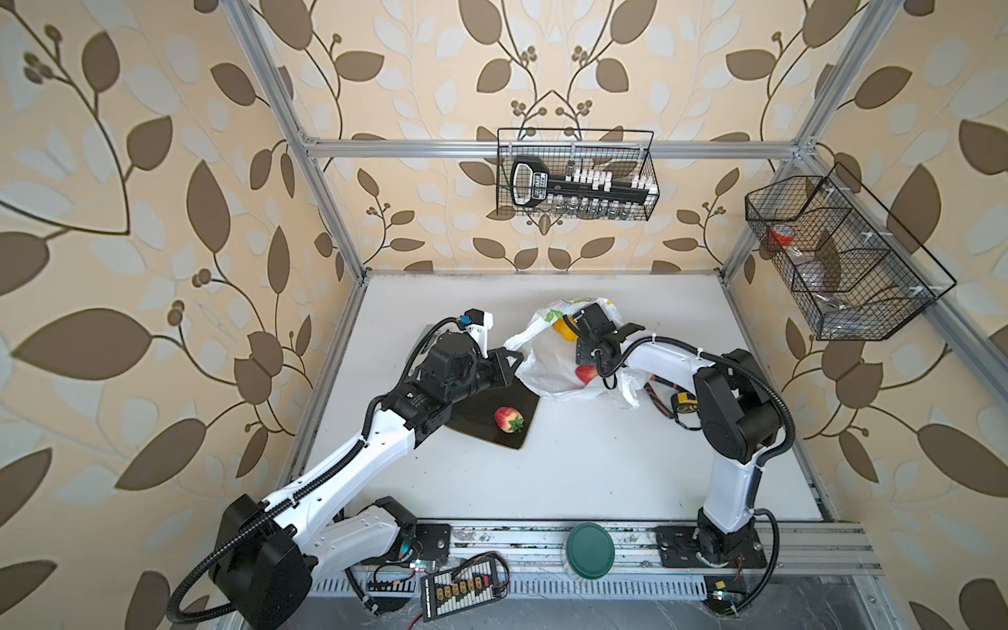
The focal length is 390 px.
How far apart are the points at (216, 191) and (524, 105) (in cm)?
64.1
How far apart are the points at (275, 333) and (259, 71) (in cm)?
55.0
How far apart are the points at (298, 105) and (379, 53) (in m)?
0.23
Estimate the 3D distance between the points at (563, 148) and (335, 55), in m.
0.52
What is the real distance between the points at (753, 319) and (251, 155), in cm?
135.5
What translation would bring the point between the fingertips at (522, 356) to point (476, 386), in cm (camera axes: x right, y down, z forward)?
-7.9, 3.7, -11.6
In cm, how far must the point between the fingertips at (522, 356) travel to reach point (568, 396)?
17.6
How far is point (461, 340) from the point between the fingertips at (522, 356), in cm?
20.1
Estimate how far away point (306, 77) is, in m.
0.84
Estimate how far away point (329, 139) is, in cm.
93.6
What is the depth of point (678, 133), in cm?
92.0
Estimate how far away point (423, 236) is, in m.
1.16
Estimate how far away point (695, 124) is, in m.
0.91
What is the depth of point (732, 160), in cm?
97.0
